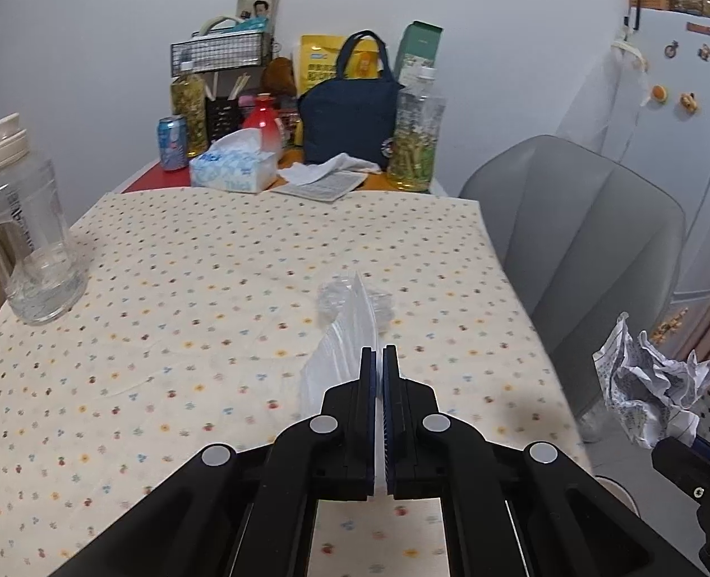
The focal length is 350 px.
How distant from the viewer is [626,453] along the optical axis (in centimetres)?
87.1

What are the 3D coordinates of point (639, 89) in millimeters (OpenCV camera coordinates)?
(886, -612, 662)

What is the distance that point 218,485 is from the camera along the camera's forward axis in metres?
0.059

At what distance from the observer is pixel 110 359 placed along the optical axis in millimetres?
263

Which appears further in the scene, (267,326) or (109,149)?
(109,149)

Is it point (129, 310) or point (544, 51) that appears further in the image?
point (544, 51)

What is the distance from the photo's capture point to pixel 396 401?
92mm

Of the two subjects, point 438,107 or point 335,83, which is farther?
point 335,83

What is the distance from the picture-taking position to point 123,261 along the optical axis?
0.379 m

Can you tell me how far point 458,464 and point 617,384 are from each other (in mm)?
143

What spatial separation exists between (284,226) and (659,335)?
1156mm

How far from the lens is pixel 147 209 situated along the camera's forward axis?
1.607 ft

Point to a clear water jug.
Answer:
[25, 225]

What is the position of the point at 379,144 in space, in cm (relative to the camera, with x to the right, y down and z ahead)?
(4.7, -28.2, 63.7)

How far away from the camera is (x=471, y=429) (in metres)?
0.076

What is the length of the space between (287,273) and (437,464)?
1.107ft

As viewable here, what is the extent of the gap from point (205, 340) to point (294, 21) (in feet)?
2.925

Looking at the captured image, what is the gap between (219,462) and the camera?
66 millimetres
